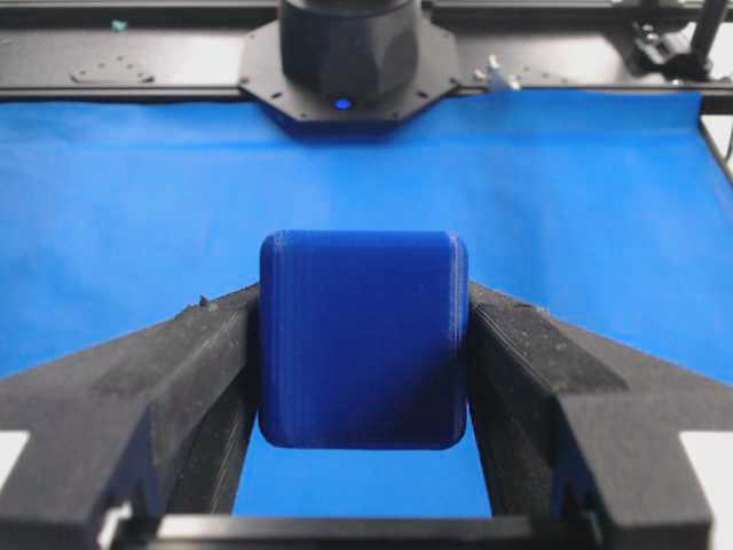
[request] Looking from the camera, how much further away is the spot at (205, 160) than the spot at (565, 473) (centimeters)? Digits only.
[reply] 51.8
[request] Say how far the spot at (61, 53) is from the spot at (172, 309). (in centimeters) Digits only.
[reply] 38.1
[request] Checking: how far is the spot at (465, 136) from the spot at (565, 473) (centimeters)? Digits only.
[reply] 56.0
